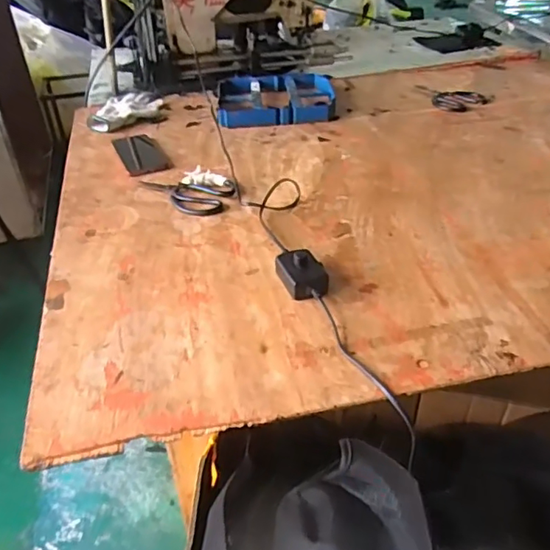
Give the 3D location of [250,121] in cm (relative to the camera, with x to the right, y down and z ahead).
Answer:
(-5.3, -32.8, 116.9)

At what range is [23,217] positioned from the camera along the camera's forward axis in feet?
7.132

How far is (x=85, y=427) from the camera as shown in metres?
0.541

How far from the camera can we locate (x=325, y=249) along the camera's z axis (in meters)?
0.776

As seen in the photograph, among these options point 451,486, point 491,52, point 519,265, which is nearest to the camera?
point 451,486

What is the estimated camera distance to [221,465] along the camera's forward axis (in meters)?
0.711

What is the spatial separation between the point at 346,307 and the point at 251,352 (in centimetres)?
13.8

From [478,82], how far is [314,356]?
1.020 metres

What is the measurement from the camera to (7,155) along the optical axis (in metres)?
2.037

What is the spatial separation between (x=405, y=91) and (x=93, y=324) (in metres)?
0.975

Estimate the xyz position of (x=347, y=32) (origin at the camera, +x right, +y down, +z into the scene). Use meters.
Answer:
(0.237, -0.794, 1.806)

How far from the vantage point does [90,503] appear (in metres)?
1.280

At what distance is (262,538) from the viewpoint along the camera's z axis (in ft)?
2.113

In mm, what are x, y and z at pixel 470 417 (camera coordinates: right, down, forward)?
(276, 202, 765)

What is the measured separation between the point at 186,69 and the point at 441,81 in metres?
0.638

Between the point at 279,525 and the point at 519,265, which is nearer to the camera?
the point at 279,525

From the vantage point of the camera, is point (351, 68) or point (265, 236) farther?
point (351, 68)

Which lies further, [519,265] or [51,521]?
[51,521]

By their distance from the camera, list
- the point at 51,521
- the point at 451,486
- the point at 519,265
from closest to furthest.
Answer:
the point at 451,486
the point at 519,265
the point at 51,521

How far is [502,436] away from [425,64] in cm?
109.1

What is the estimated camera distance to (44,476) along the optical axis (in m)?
1.323

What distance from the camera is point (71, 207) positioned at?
2.991 ft

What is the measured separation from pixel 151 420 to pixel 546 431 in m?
0.525
